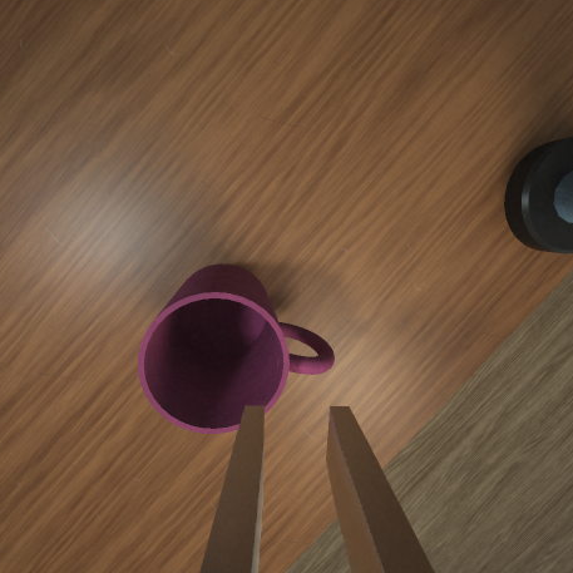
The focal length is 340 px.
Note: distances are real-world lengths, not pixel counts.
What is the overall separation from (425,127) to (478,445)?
1624mm

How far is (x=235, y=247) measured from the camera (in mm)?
257

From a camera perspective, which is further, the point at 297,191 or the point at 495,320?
the point at 495,320

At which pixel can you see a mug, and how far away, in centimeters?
(221, 351), 26.8 centimeters

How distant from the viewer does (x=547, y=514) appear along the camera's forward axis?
5.332 ft

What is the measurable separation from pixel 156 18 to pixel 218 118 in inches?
2.96

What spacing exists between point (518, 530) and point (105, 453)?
2.03 metres

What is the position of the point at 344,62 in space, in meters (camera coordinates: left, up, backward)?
(-0.042, 0.164, -0.241)

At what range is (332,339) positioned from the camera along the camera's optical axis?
0.28m

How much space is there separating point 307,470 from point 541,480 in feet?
5.96

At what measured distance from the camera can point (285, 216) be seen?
258mm

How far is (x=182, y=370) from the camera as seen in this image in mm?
215

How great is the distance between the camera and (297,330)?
0.25 meters

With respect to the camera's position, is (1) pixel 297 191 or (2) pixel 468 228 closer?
(1) pixel 297 191

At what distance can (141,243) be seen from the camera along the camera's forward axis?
246 mm

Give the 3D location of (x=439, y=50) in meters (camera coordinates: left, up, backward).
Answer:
(-0.113, 0.176, -0.249)

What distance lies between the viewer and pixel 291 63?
236 mm
